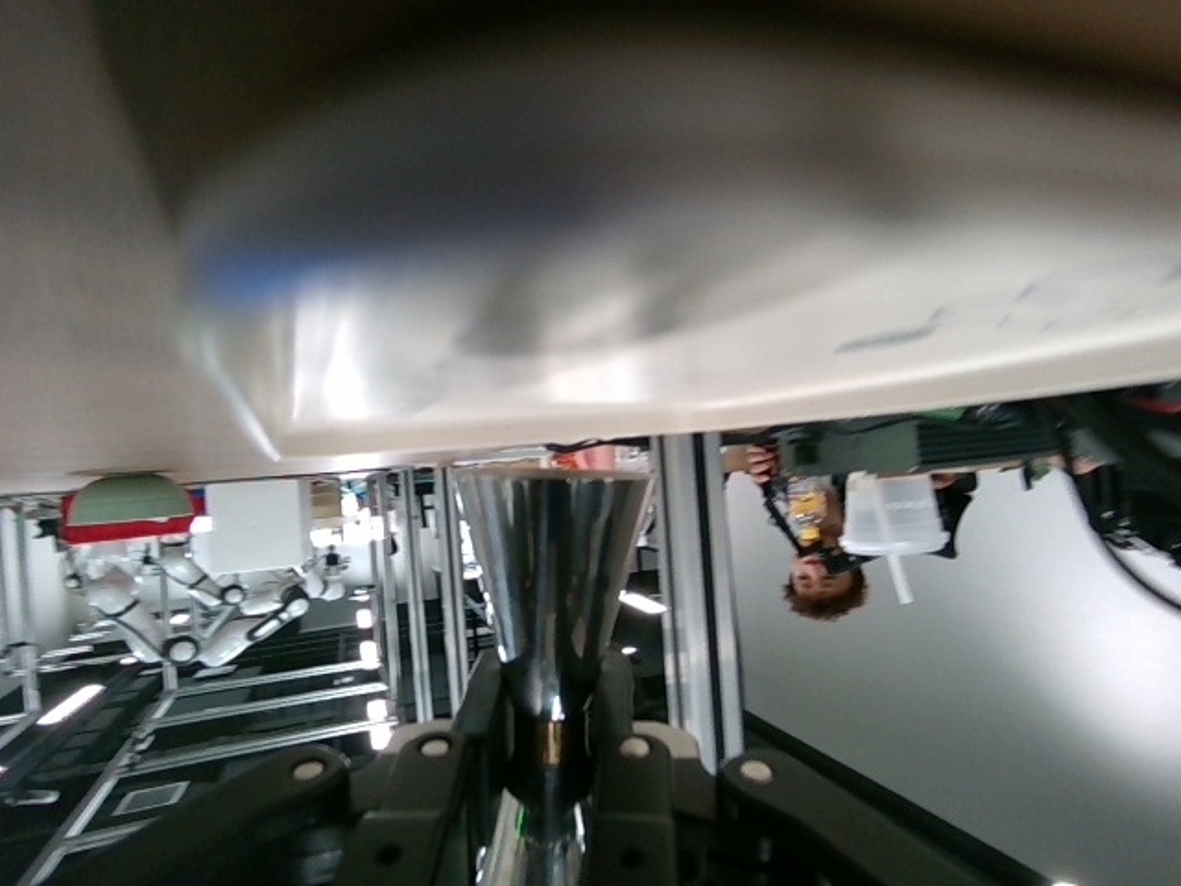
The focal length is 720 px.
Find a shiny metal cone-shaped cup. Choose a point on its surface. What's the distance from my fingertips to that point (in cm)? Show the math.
Where the fingertips would meet: at (551, 721), depth ~ 16.4 cm
Shiny metal cone-shaped cup: at (556, 534), depth ~ 13.1 cm
Ahead = object depth - fingertip depth = 13.1 - 16.4 = -3.3 cm
Right of the fingertips ~ 0.3 cm
Down from the fingertips ~ -4.7 cm
Distance = sqrt(ahead**2 + right**2 + down**2) = sqrt((-3.3)**2 + 0.3**2 + (-4.7)**2) = 5.8 cm
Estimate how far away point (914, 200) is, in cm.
8.0
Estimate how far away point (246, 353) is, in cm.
12.9
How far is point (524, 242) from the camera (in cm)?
8.5
